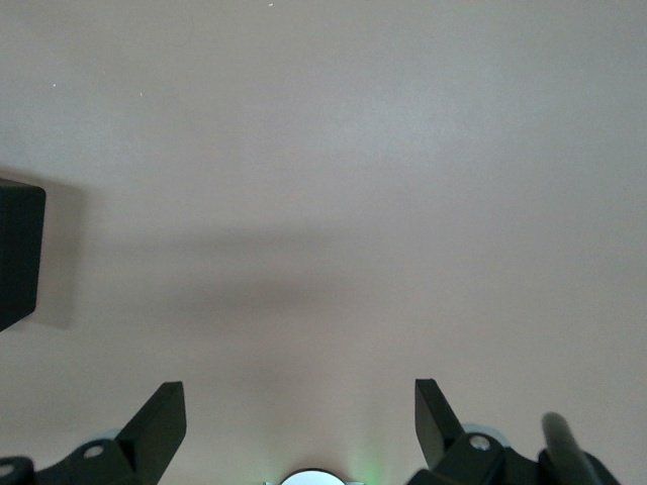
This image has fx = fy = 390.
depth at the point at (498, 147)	23.6 inches
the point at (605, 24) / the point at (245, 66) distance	20.9 inches
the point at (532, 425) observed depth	26.9 inches
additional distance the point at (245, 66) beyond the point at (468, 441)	19.3 inches
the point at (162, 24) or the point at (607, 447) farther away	the point at (607, 447)
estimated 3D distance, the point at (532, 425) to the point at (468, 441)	28.1 inches
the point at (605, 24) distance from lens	22.2 inches
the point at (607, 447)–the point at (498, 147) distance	22.2 inches
